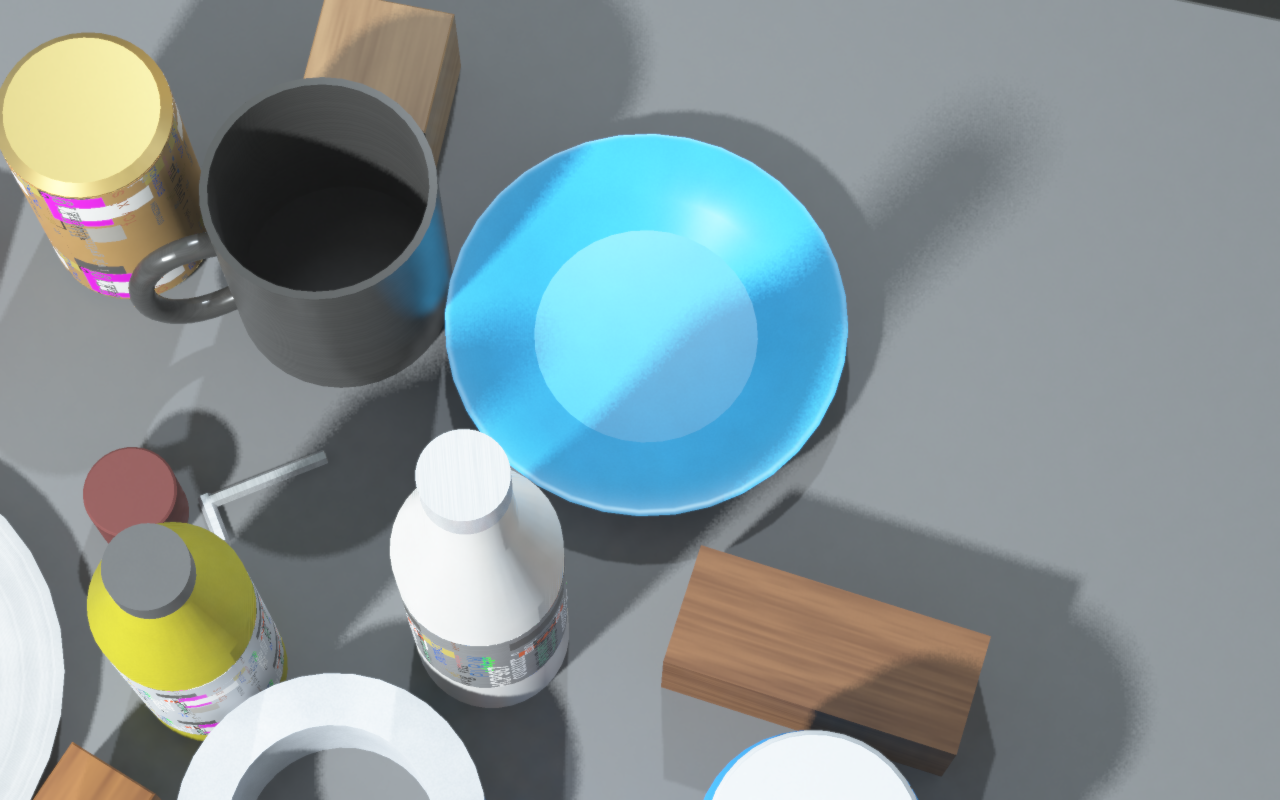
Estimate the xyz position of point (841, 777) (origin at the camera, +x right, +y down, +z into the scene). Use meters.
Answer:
(0.070, 0.132, 0.976)

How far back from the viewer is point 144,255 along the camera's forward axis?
3.590 ft

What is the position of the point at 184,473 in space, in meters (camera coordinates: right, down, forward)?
(-0.182, 0.029, 1.119)

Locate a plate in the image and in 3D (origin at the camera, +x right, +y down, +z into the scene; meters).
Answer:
[646, 324], at (0.003, -0.031, 1.135)

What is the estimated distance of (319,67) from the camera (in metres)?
1.114

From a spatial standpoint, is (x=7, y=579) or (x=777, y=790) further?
(x=7, y=579)

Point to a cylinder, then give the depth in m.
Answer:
[132, 492], 1.081 m

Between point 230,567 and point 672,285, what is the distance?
0.248m

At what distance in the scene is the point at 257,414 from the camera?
112.7 cm

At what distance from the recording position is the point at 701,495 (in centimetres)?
109.8

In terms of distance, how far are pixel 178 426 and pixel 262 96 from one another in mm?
152

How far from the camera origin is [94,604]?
974 millimetres

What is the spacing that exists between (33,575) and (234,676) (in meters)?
0.122

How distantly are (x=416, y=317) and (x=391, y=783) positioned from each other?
18.1cm

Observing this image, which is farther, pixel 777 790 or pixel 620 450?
pixel 620 450

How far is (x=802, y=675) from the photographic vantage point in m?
1.048

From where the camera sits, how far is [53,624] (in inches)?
42.47

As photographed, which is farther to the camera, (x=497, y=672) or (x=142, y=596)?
(x=497, y=672)

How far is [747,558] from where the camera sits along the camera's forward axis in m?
1.111
